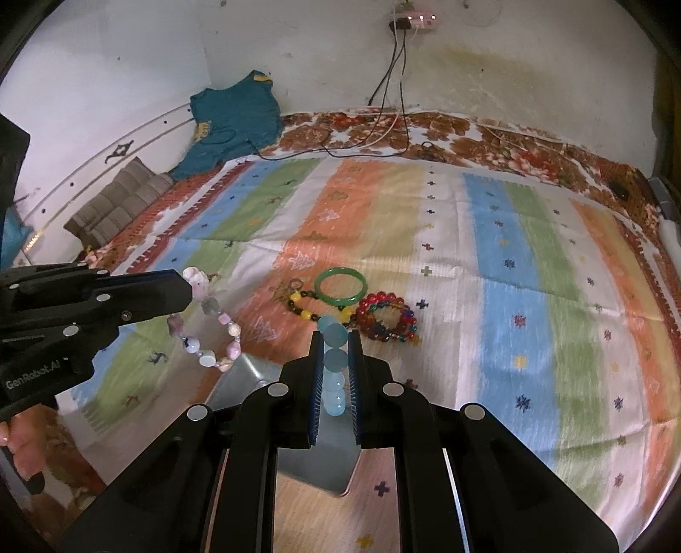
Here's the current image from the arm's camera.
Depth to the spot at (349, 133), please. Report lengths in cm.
The depth of the spot at (349, 133) is 78.7 cm.
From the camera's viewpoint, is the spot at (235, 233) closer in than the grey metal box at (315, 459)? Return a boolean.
False
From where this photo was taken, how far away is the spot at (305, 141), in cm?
The z-distance from the camera to the spot at (305, 141) is 80.0 cm.
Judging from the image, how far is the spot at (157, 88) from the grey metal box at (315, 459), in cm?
Straight-line distance, the spot at (157, 88) to the grey metal box at (315, 459): 132.2 cm.
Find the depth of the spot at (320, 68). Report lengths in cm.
The spot at (320, 68) has a depth from the camera of 79.9 cm.
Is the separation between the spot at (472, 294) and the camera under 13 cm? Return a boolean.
False
